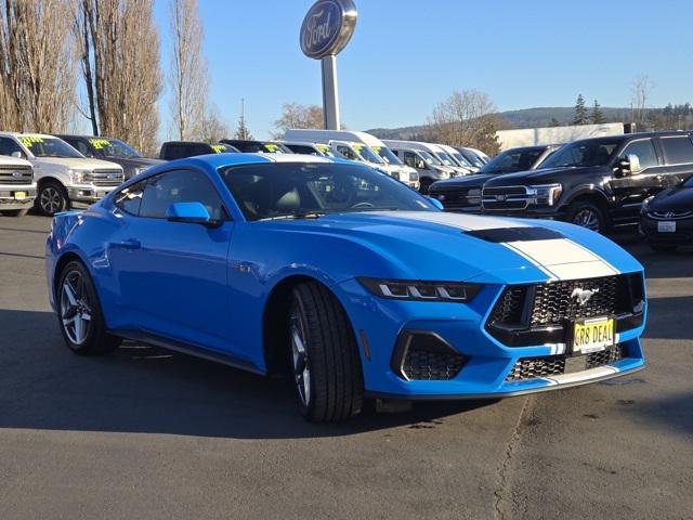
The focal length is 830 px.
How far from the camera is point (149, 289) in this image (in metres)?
5.50

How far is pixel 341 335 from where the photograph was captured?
13.6ft

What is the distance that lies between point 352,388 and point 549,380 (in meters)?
0.97

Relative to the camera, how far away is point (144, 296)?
5.55 metres

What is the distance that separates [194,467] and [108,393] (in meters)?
1.54

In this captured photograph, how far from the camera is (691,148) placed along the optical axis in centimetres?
1385

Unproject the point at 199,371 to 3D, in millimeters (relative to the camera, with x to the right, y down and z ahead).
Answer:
(-1014, 767, 5750)

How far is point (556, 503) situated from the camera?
3381 mm

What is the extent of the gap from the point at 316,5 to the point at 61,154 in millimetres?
17612

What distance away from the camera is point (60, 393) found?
525 centimetres

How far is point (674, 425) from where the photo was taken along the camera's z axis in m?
4.33

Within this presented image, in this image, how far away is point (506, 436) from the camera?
4.22 m

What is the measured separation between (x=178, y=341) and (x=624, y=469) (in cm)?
282

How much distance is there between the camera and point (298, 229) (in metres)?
4.59

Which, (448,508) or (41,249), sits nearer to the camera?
(448,508)

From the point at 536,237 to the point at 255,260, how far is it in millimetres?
1536

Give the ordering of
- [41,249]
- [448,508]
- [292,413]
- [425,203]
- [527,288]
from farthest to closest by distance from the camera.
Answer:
[41,249] > [425,203] > [292,413] > [527,288] > [448,508]

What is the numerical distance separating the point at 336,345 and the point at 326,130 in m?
26.9

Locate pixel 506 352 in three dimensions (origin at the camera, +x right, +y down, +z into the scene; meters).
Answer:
(0.75, 0.44, 3.92)

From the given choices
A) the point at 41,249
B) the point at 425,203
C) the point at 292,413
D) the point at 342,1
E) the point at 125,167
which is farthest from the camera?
the point at 342,1

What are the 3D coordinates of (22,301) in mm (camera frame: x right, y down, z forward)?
(-3399, 437, 8719)

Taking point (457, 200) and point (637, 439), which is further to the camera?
point (457, 200)

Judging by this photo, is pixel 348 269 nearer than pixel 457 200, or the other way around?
pixel 348 269
